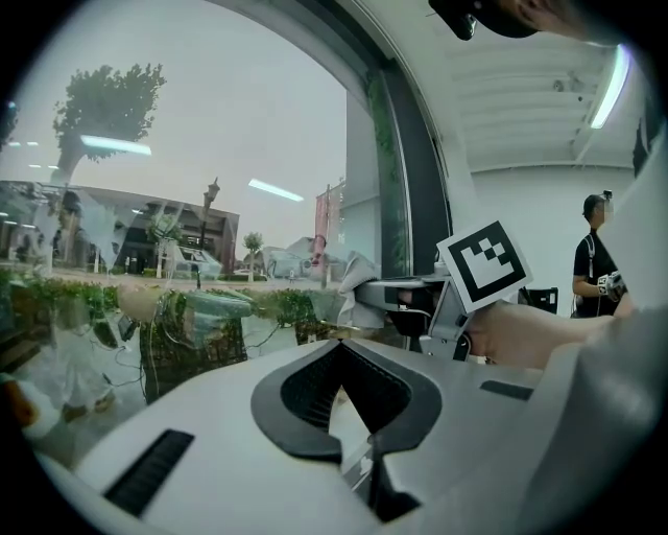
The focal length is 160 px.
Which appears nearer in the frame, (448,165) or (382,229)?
(382,229)

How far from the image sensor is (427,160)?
0.460m

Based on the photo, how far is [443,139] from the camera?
1.096m

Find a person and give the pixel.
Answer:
(594, 257)

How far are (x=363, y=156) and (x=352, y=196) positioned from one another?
0.721 feet

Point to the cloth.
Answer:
(355, 280)

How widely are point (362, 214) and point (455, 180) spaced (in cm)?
119.8

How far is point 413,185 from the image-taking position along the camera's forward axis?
489mm

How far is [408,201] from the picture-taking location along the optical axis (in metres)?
0.498

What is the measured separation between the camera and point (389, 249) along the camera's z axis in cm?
53.8

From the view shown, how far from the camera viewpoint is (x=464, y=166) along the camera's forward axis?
3.348ft

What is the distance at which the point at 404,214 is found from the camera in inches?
19.92

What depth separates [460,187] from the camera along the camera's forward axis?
3.475 ft

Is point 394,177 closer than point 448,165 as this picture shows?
Yes

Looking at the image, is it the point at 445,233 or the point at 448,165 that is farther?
the point at 448,165

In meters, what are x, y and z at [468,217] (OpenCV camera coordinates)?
(1.092, -0.388, 1.038)

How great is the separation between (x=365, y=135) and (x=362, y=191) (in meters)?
0.326

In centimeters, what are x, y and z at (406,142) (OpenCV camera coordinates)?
(28.4, -48.9, 50.2)

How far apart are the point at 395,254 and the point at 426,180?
287mm
